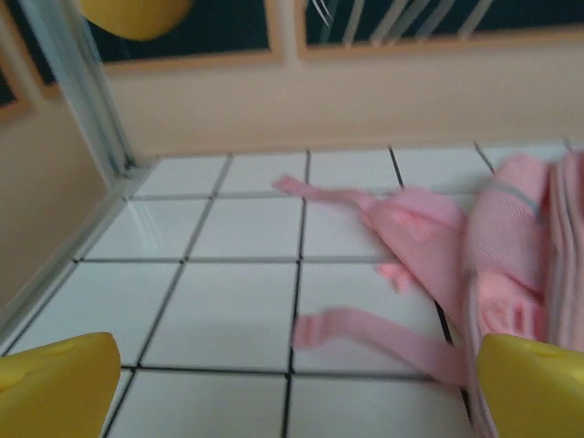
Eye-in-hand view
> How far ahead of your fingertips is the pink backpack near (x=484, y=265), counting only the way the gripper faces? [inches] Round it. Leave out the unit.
5
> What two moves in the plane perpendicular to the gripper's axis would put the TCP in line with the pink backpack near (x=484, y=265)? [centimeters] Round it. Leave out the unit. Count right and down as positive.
(12, 5)
